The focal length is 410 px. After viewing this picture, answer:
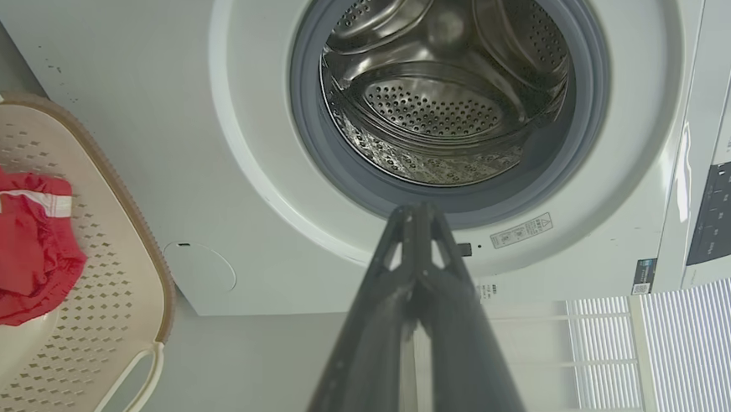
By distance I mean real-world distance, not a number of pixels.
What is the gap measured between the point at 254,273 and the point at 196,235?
3.84 inches

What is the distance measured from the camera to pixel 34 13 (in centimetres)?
45.9

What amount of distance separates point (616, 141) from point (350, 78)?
56.4 centimetres

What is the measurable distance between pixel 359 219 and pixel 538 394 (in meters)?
1.683

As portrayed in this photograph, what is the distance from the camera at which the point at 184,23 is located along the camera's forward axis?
1.411 ft

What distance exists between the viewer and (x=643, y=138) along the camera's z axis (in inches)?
16.13

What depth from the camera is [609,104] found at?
40.0 cm

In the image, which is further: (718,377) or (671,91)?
(718,377)

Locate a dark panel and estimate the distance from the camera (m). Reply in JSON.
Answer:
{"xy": [728, 207], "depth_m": 0.443}

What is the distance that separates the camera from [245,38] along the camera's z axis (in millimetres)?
444

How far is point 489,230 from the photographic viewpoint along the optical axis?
1.750 feet

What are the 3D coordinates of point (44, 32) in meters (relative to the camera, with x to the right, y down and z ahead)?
(-0.346, -0.188, 0.471)

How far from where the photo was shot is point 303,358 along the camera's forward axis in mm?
1122

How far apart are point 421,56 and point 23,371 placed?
2.418 feet

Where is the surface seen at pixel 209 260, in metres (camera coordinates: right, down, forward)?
(-0.228, 0.080, 0.643)

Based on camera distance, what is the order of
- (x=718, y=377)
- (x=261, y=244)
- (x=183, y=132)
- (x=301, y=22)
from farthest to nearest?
(x=718, y=377)
(x=261, y=244)
(x=183, y=132)
(x=301, y=22)

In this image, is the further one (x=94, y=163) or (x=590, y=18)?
(x=94, y=163)

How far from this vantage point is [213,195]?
0.563 metres
